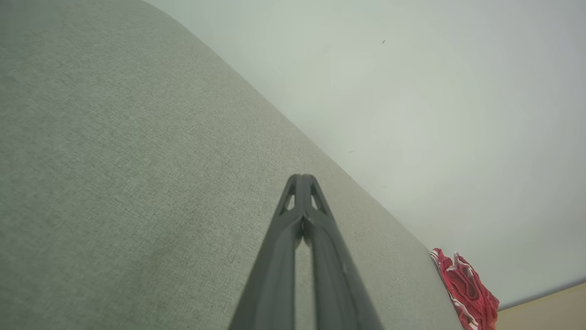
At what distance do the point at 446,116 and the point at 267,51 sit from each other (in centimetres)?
51.8

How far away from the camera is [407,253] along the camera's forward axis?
1.508ft

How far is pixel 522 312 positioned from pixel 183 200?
164.5 centimetres

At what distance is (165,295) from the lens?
0.451ft

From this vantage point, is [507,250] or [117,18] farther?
[507,250]

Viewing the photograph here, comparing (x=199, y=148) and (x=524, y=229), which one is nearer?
(x=199, y=148)

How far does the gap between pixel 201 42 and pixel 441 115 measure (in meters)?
0.621

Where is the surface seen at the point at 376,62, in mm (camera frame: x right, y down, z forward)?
(206, -280, 544)

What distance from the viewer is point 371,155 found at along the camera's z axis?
686mm

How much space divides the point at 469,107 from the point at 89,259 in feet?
2.608

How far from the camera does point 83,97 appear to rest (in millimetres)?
168

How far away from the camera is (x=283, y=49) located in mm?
542

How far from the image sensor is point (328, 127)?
2.117 ft

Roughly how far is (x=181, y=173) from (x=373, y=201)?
0.430 m

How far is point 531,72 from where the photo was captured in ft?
1.716

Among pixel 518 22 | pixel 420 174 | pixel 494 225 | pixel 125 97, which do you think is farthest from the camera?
pixel 494 225

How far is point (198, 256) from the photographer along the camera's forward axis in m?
0.165

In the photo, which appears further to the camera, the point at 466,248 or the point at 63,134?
the point at 466,248

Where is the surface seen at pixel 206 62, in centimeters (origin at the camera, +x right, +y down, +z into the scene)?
(-13.8, -17.9, 34.7)

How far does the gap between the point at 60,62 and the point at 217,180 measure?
0.163 m

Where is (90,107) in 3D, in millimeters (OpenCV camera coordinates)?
(-161, -53, 168)

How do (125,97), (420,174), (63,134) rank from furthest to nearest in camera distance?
(420,174), (125,97), (63,134)

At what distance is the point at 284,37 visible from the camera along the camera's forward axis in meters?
0.528
